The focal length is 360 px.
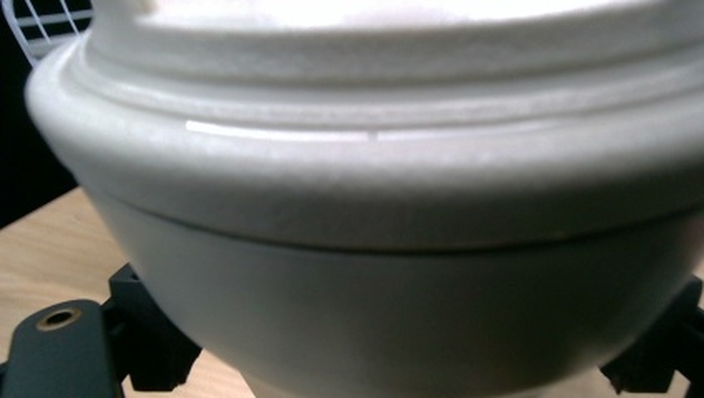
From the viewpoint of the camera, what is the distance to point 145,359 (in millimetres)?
78

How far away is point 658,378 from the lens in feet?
0.248

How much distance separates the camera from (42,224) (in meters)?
0.446

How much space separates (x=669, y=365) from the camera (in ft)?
0.246

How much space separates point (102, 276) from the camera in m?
0.351

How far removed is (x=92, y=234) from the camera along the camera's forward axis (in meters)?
0.415
